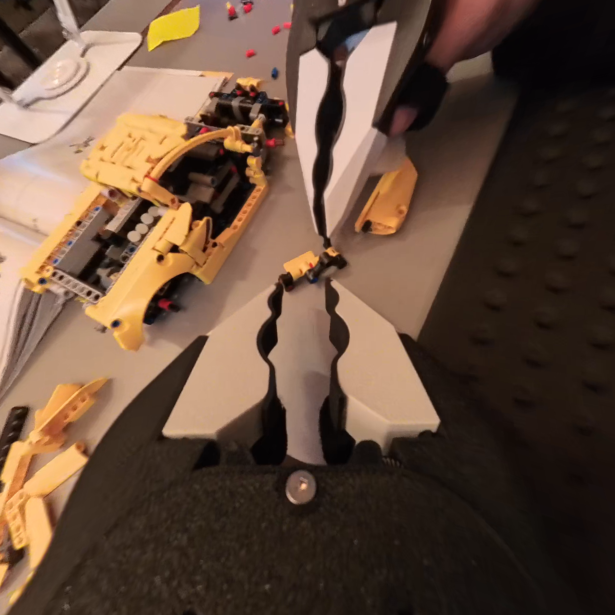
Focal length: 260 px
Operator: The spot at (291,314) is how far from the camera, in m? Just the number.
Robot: 0.184
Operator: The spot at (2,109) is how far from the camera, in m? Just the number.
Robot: 0.379
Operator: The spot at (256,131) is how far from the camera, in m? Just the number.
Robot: 0.216
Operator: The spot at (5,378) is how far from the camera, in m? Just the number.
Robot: 0.206
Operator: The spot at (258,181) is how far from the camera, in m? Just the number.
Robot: 0.219
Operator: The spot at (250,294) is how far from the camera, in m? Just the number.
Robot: 0.196
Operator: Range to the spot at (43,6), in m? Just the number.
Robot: 2.322
